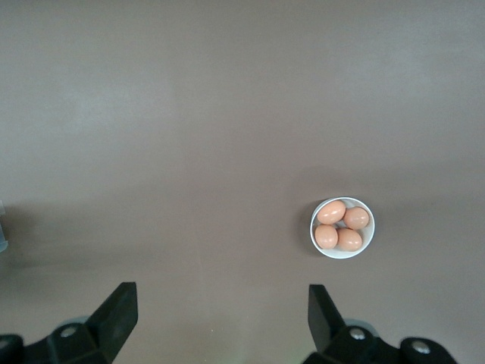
Q1. please estimate depth for the bowl at pixel x=366, y=231
Use a full sentence.
A1. Seen from the camera, the bowl at pixel x=366, y=231 lies at a depth of 0.537 metres.

Q2. The brown egg at pixel x=332, y=212, left of the hand or right of it? Use a full sentence.
A2. To line up with the brown egg at pixel x=332, y=212, the gripper must shift right.

Q3. is the bowl at pixel x=366, y=231 on the gripper's right side
A3. Yes.

Q4. How far should I advance the hand so its fingertips are level with the brown egg at pixel x=332, y=212? Use a full sentence.
A4. The forward offset of the brown egg at pixel x=332, y=212 from the gripper's fingertips along the approach axis is 0.368 metres.

